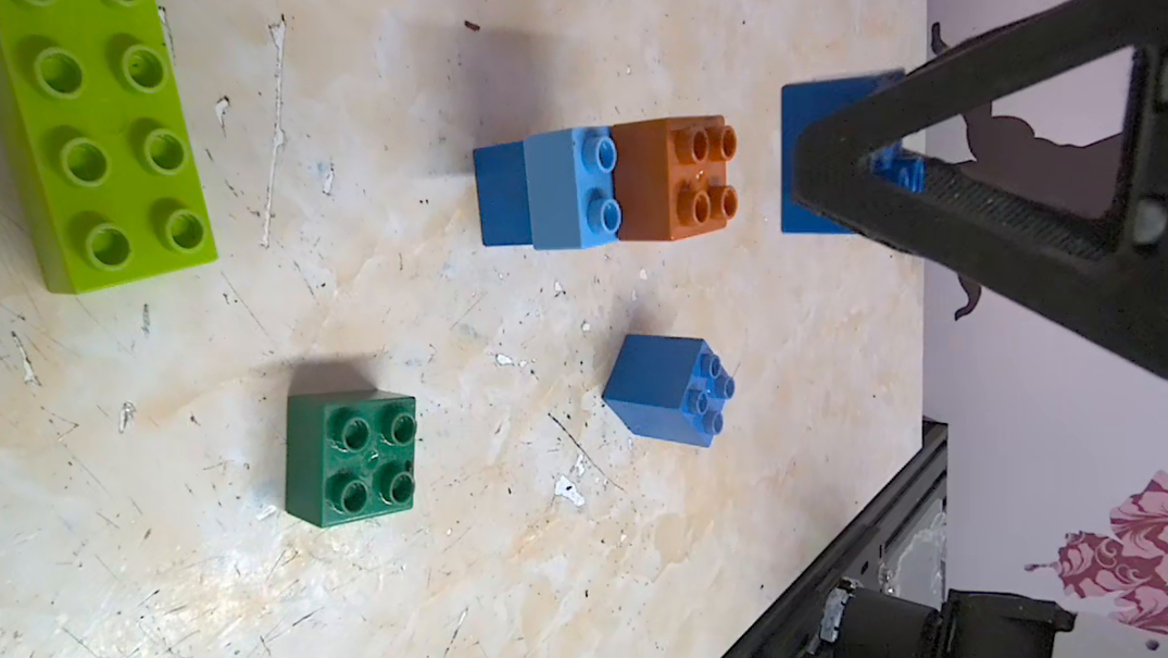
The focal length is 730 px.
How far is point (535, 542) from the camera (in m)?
0.288
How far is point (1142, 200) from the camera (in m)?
0.122
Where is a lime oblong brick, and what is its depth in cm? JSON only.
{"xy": [87, 114], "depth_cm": 14.8}
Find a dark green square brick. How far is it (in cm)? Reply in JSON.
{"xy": [351, 460], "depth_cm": 19.9}
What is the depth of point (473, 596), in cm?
26.5
